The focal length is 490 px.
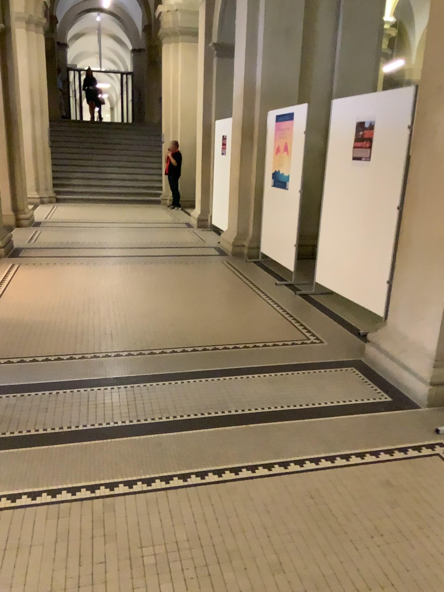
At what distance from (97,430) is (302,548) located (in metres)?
1.20

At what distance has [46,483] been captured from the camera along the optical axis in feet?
6.97

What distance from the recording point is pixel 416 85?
3.10 meters

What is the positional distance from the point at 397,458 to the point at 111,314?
2.70m

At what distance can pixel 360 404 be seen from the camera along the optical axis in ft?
9.61

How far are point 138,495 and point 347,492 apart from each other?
907 mm

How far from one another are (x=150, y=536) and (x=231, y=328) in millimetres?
2318

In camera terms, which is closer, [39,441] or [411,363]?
[39,441]

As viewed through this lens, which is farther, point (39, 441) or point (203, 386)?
point (203, 386)

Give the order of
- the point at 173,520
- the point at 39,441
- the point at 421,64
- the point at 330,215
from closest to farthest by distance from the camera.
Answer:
the point at 173,520 < the point at 39,441 < the point at 421,64 < the point at 330,215

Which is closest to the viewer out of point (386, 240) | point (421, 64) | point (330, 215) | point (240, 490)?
point (240, 490)

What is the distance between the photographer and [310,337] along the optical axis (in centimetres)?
391

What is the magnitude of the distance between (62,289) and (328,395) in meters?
3.06

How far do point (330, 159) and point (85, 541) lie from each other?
4016 mm

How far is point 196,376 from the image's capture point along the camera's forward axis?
3.25 meters

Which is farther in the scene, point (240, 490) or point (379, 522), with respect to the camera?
point (240, 490)

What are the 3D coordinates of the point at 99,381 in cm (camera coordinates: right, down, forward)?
(-77, 58, 310)

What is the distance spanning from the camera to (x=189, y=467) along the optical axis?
2271 millimetres

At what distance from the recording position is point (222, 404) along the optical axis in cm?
289

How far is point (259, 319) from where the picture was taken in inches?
170

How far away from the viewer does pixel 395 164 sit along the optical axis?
3.89 meters

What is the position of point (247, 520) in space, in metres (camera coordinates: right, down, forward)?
(0.11, 0.93, 1.97)

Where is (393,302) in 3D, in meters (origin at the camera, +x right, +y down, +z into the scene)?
(1.17, 0.09, 3.34)
